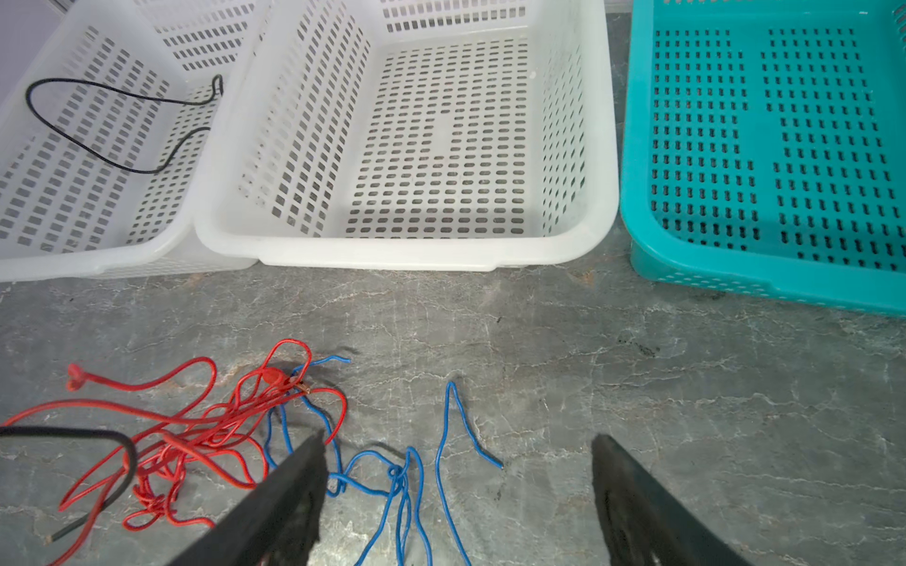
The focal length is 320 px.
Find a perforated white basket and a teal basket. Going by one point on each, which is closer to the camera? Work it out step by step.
Perforated white basket: pixel (420, 140), depth ≈ 32.9 cm
Teal basket: pixel (766, 142), depth ≈ 26.7 cm
Compare the depths: 26.7 < 32.9
Answer: teal basket
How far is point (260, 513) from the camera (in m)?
0.065
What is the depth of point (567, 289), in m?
0.256
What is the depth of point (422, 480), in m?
0.226
